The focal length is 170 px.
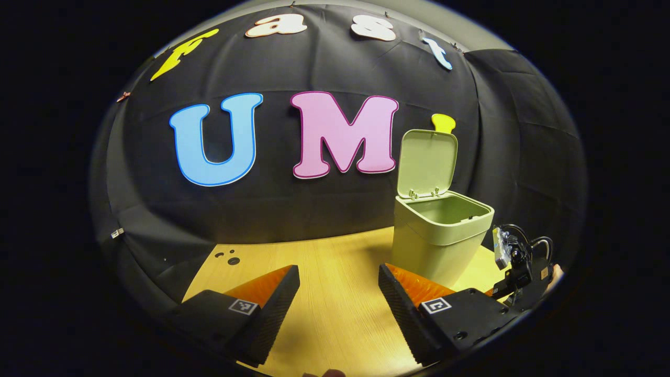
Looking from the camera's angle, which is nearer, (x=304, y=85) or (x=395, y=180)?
(x=304, y=85)

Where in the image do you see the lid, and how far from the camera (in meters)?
(426, 162), 0.344 meters

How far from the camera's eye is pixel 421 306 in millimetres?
62

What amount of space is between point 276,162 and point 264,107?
0.513 feet

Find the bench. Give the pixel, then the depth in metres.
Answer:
(335, 262), 0.472 metres

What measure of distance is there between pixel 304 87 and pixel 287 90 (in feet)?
0.130

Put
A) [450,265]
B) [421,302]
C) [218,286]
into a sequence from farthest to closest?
[218,286]
[450,265]
[421,302]

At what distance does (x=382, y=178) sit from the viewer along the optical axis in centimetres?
49.6

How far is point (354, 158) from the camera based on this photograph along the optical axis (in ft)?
1.445

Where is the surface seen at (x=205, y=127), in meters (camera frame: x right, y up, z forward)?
(-0.305, 0.171, 0.281)

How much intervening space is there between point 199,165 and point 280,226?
1.012 ft

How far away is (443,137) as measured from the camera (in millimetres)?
310

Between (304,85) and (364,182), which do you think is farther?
(364,182)

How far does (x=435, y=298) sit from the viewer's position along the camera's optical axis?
0.069m

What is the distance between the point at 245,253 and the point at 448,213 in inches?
26.07

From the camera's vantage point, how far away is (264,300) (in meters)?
0.076

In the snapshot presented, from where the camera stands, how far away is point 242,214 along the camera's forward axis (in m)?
0.434

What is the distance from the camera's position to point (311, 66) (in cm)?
28.7

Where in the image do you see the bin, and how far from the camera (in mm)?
(437,238), 217 mm

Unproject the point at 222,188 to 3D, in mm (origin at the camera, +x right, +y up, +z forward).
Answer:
(-300, 7, 378)
